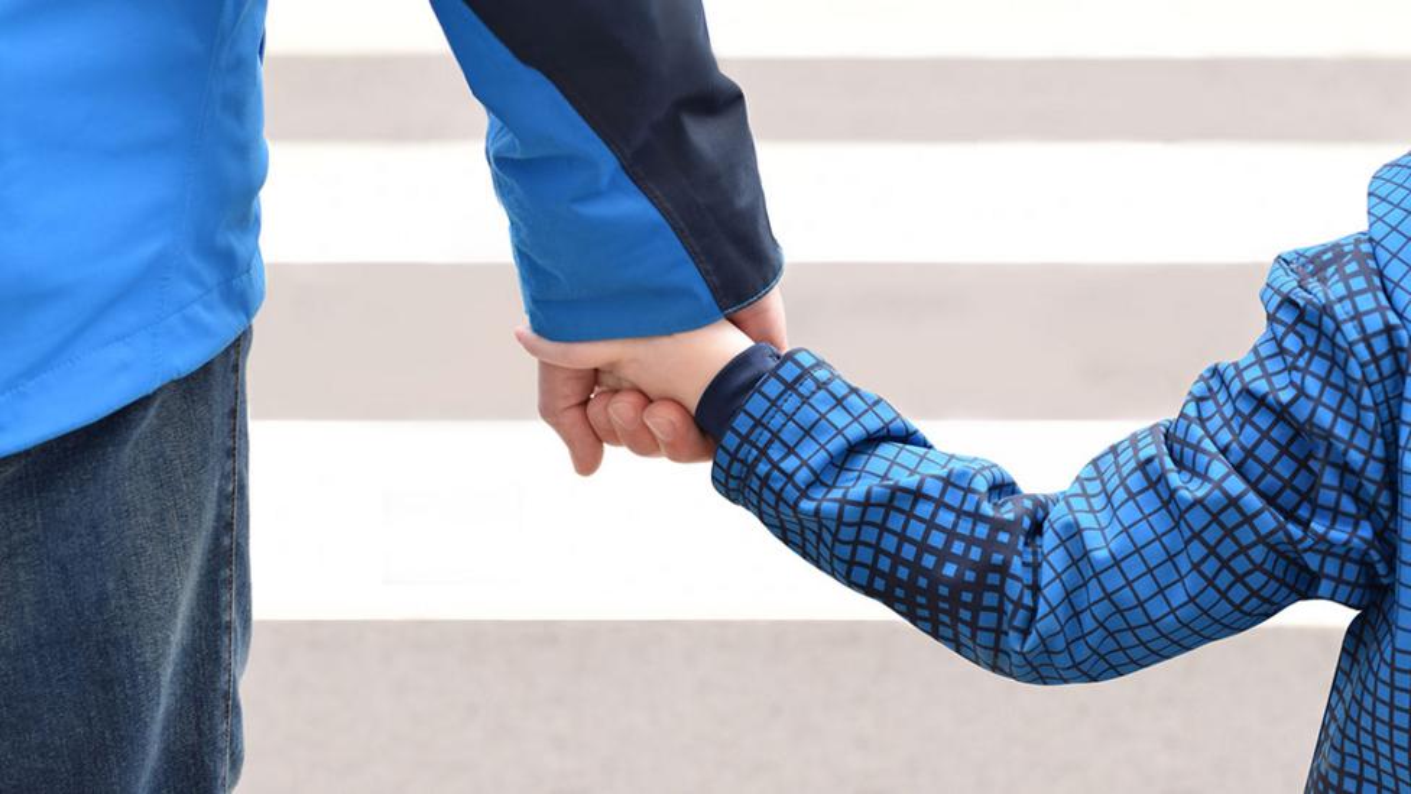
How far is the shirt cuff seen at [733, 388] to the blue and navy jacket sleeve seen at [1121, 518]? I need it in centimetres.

About 20.8cm.

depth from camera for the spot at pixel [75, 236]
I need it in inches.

About 43.7in.

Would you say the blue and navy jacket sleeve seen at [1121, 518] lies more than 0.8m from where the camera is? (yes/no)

yes

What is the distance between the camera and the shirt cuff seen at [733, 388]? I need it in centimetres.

124.2cm or so.

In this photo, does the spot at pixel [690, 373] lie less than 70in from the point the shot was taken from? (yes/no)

yes

